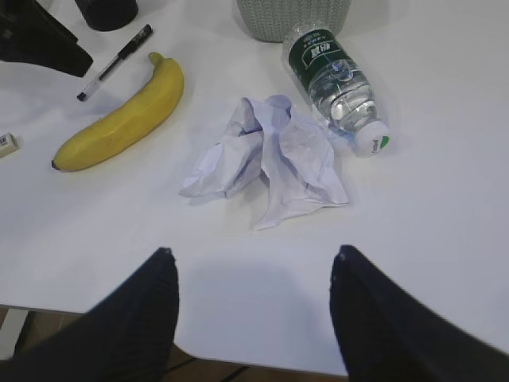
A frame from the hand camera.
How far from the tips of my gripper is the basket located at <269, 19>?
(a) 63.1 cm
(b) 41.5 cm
b

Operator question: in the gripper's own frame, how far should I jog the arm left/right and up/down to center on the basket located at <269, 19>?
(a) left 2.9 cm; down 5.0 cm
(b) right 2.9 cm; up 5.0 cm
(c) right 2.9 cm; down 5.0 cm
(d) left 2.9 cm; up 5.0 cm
b

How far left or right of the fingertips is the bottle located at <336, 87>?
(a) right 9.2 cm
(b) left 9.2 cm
a

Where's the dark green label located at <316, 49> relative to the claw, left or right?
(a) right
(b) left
a

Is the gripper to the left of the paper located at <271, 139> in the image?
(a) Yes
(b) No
a

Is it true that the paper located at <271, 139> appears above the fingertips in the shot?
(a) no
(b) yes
b

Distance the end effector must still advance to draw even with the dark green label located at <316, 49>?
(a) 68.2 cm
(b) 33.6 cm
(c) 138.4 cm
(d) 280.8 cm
b

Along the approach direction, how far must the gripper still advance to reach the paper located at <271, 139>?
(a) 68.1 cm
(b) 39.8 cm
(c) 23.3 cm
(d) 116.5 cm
c

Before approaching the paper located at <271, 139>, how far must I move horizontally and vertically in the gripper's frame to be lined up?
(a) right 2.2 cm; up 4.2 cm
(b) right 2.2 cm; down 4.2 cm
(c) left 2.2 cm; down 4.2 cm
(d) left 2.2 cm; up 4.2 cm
b

